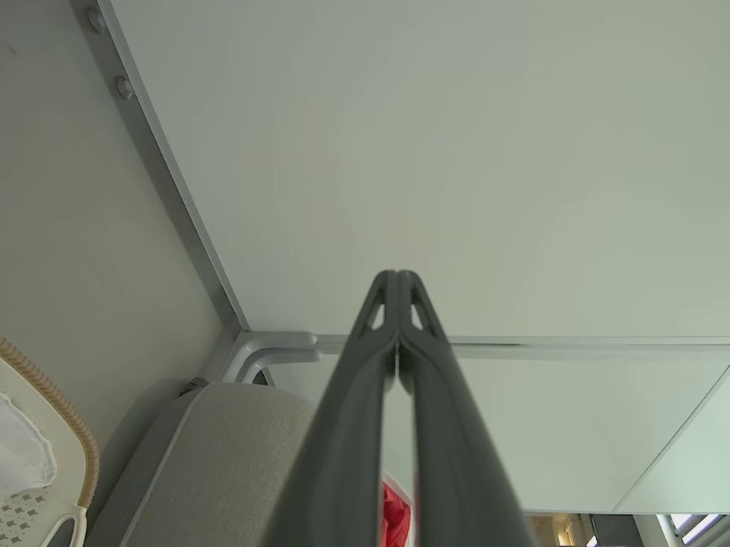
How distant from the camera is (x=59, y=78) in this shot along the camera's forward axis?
20.22 inches

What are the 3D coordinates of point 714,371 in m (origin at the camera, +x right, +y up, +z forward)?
(0.808, -0.230, 0.794)

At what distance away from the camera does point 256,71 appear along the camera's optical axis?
1.732ft

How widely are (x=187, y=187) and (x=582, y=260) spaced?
72.6 cm

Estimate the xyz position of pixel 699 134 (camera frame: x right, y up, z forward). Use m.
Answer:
(0.485, 0.201, 0.488)

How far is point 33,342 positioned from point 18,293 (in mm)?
67

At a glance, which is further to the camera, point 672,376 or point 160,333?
point 672,376

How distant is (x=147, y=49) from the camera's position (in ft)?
1.731

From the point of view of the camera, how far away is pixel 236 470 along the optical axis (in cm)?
54.8

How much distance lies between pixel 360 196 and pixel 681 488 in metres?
1.492

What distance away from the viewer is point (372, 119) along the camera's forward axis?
0.551 m

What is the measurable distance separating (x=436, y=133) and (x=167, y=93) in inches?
16.30

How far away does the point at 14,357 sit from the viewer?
0.330m

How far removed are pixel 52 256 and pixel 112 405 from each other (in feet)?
0.845

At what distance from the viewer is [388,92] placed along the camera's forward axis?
1.717 ft

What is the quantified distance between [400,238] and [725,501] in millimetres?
1615

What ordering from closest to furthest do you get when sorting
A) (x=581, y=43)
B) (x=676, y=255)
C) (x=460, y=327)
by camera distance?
(x=581, y=43) < (x=676, y=255) < (x=460, y=327)

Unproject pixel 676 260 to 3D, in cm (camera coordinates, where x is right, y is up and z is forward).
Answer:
(56.6, 2.2, 62.9)

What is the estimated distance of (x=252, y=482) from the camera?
0.535 meters

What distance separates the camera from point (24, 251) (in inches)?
18.87

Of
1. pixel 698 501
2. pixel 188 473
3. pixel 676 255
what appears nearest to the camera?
pixel 188 473

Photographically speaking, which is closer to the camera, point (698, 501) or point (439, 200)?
point (439, 200)

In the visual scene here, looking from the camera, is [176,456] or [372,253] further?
[372,253]
